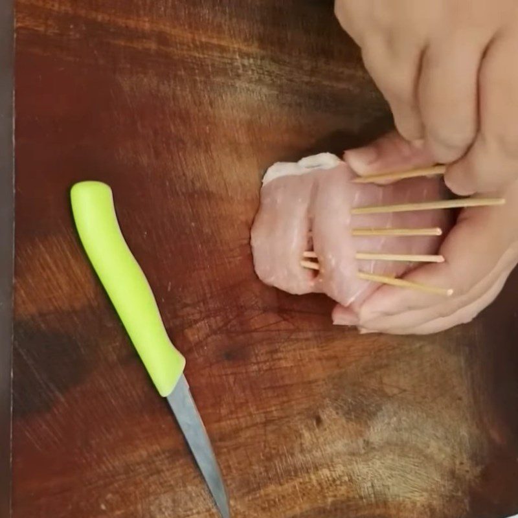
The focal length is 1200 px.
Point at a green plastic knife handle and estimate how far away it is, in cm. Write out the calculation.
Location: (125, 282)
Edge pixels: (80, 183), (171, 391)
Span in the image = sqrt((171 - 80)^2 + (391 - 183)^2) = 227 px
Real span ≈ 10.3 cm
Depth = focal length * real span / span in the image = 1200 * 10.3 / 227 = 54.4 cm
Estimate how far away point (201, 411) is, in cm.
58.5
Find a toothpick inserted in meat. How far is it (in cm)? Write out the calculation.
Location: (390, 280)
Edge pixels: (300, 262), (452, 293)
Span in the image = sqrt((452 - 300)^2 + (293 - 262)^2) = 155 px
Real span ≈ 7.5 cm
Depth = focal length * real span / span in the image = 1200 * 7.5 / 155 = 58.1 cm
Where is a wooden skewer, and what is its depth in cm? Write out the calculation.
Location: (430, 206)
Edge pixels: (351, 211), (505, 201)
Span in the image = sqrt((505 - 351)^2 + (211 - 201)^2) = 154 px
Real span ≈ 7.2 cm
Depth = focal length * real span / span in the image = 1200 * 7.2 / 154 = 56.1 cm
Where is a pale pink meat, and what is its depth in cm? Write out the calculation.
Location: (331, 225)
Edge pixels: (251, 236), (447, 217)
Span in the image = sqrt((447 - 251)^2 + (236 - 217)^2) = 197 px
Real span ≈ 9.8 cm
Depth = focal length * real span / span in the image = 1200 * 9.8 / 197 = 59.7 cm
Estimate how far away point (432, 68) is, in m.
0.474
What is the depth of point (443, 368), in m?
0.686
